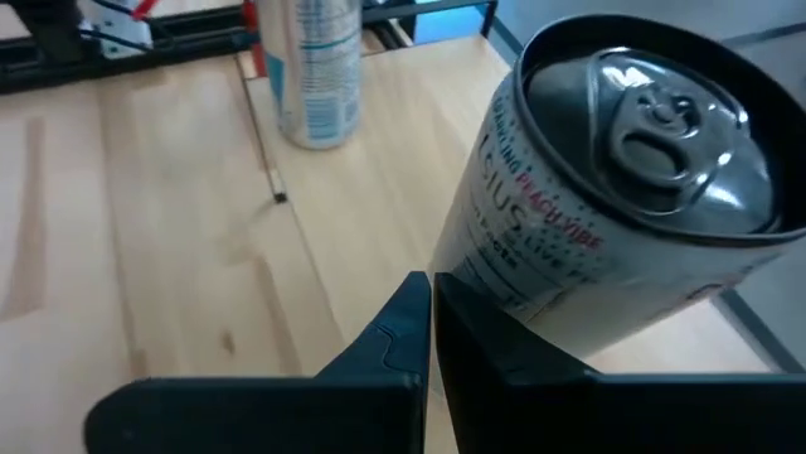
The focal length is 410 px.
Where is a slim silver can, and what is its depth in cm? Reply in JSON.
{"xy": [309, 27], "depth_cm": 18.8}
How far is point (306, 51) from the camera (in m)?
0.199
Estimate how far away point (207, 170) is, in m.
0.426
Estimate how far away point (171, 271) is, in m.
0.363
